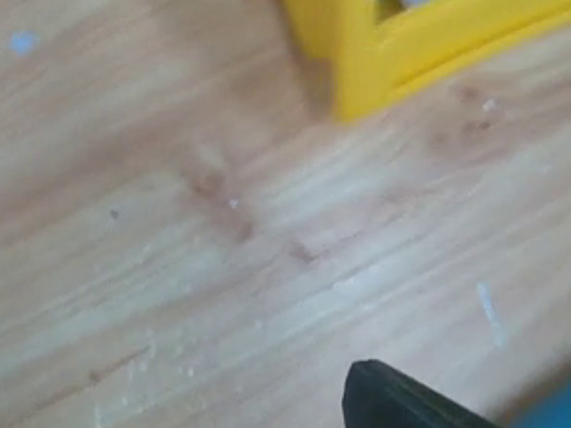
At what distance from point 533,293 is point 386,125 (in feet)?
0.239

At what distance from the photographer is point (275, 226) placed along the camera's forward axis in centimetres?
26.9

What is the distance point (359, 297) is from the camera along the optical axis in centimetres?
27.4

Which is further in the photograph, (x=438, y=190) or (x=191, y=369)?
(x=438, y=190)

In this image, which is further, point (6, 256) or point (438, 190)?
point (438, 190)

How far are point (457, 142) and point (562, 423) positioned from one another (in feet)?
0.307

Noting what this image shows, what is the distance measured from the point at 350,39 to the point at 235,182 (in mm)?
62

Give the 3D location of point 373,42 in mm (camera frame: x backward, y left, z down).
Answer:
(-233, -22, -45)

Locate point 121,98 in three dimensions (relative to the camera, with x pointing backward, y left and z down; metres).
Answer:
(-0.260, 0.052, -0.037)

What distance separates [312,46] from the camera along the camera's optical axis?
0.268 metres

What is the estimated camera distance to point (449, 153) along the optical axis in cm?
28.8

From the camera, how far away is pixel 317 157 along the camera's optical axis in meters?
0.276

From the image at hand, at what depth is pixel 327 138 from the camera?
0.277 metres

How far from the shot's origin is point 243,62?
10.74 inches

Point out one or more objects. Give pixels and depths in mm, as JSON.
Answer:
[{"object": "yellow three-compartment tray", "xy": [354, 12], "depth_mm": 222}]

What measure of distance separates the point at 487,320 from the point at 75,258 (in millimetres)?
135

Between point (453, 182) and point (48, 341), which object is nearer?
point (48, 341)

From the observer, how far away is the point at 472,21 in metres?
0.251
